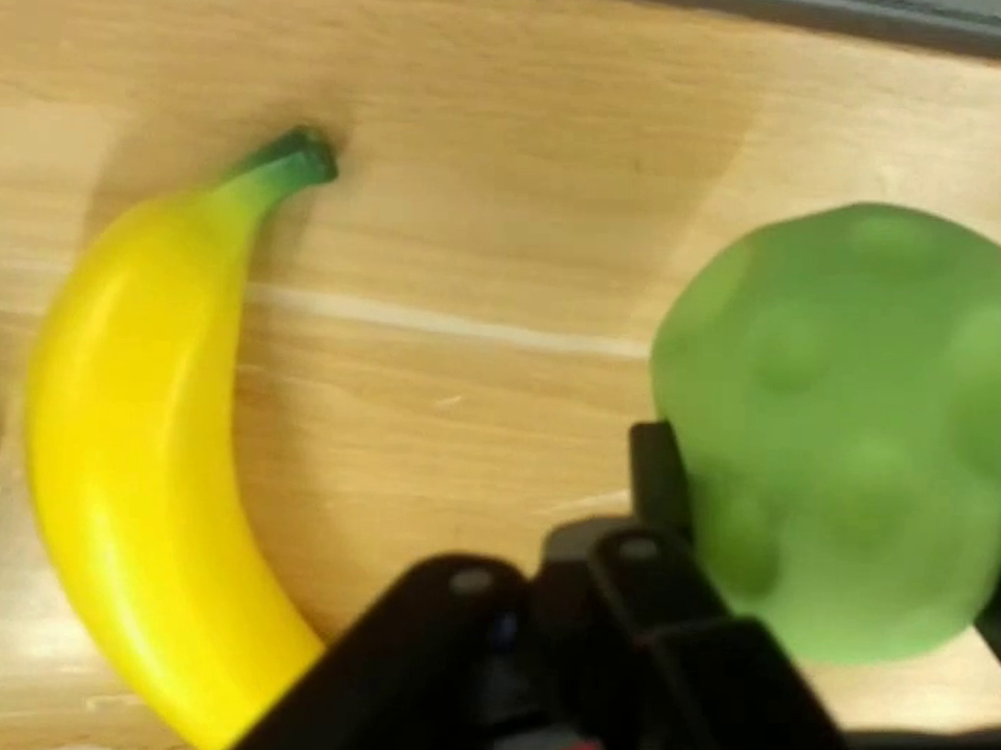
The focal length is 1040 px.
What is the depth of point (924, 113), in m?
0.202
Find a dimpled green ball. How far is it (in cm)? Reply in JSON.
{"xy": [859, 345], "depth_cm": 13.3}
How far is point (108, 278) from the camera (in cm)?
18.4
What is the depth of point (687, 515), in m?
0.139
